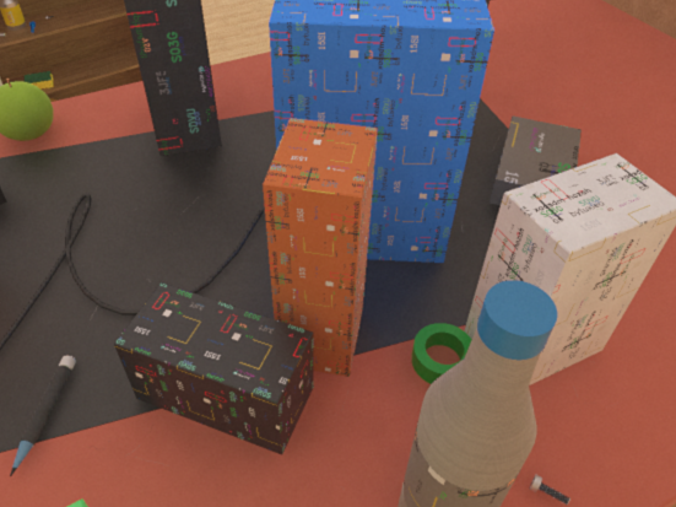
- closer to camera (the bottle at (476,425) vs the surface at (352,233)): the bottle at (476,425)
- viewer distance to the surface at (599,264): 398 millimeters
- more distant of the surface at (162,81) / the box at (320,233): the surface at (162,81)
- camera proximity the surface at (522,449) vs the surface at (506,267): the surface at (522,449)
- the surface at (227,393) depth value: 410 millimeters
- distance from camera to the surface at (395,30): 418 millimeters
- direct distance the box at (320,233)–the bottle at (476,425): 153 millimeters
